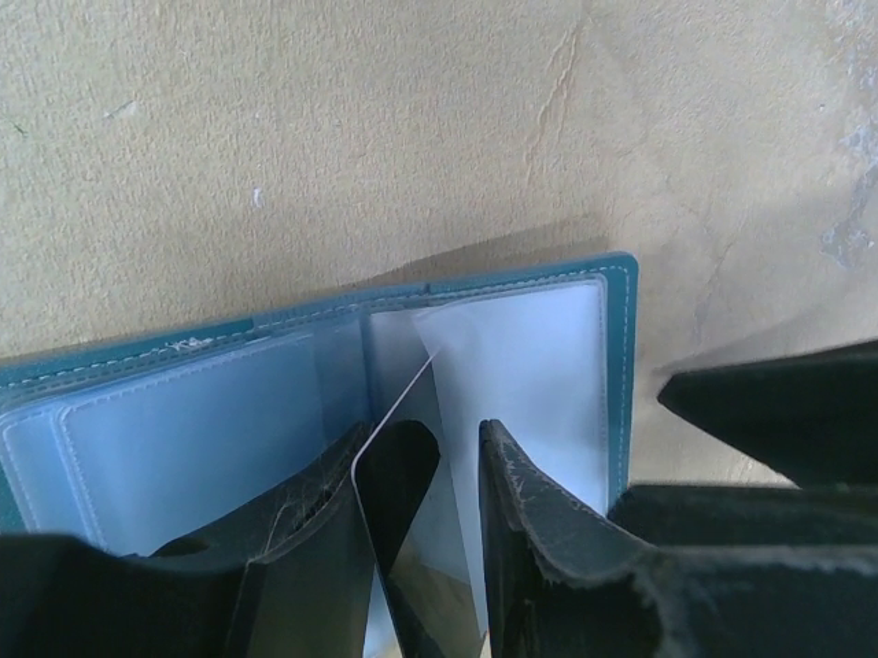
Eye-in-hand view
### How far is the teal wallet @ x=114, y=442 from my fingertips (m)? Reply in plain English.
From the end effector fingertips to the teal wallet @ x=114, y=442 it is 0.069m.

